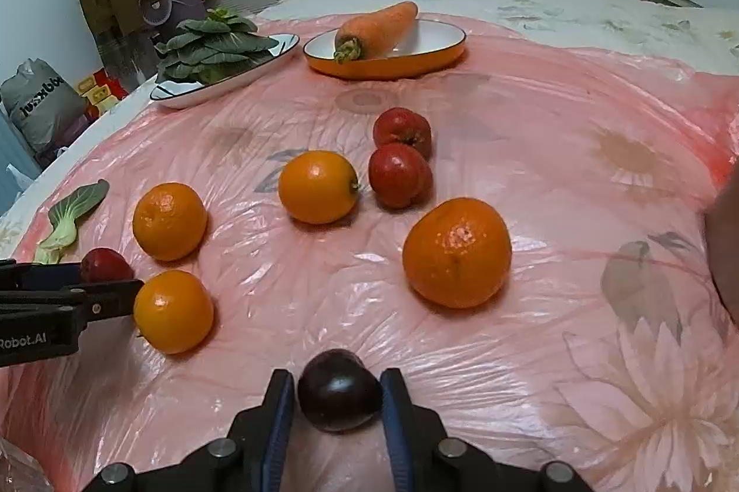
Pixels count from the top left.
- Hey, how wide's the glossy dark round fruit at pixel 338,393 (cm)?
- Approx. 2.6 cm
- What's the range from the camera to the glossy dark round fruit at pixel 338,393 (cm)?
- Approx. 10.9 cm
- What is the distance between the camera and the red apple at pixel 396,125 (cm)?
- Approx. 18.3 cm
